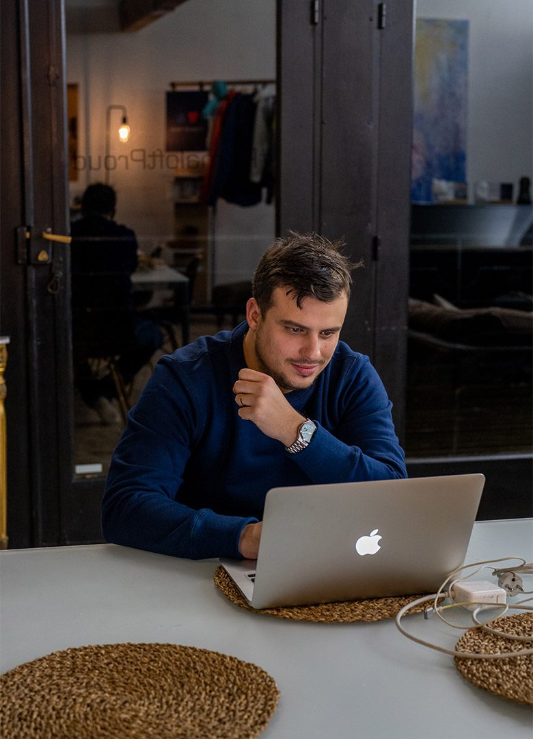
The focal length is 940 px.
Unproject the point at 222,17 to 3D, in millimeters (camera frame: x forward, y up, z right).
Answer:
(3287, 1235, -155)

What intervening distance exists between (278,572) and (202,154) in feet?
7.83

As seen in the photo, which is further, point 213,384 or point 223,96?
point 223,96

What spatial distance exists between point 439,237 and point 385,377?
58cm

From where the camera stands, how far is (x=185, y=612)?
1275 millimetres

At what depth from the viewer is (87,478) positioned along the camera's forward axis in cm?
336

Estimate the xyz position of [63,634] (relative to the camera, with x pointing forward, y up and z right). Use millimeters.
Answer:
(1205, -341, -262)

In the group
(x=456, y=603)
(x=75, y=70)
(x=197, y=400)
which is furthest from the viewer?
(x=75, y=70)

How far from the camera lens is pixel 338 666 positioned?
1.11 m

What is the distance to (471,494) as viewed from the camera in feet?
4.29

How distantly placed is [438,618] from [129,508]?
560mm

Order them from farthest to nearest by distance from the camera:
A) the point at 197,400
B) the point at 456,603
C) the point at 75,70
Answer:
the point at 75,70, the point at 197,400, the point at 456,603

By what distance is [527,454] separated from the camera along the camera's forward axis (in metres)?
3.76

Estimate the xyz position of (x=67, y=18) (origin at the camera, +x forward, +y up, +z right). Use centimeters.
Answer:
(317, 119, -67)

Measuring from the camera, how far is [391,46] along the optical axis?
133 inches

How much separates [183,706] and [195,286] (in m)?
2.55

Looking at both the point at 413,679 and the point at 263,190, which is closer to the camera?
the point at 413,679

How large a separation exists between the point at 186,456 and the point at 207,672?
2.30 ft

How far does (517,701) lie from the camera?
1014 mm

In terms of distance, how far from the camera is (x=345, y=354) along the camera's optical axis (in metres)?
1.95

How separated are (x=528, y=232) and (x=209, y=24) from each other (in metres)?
1.46

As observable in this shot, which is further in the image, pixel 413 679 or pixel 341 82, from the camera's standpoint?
pixel 341 82

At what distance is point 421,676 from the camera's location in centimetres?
109
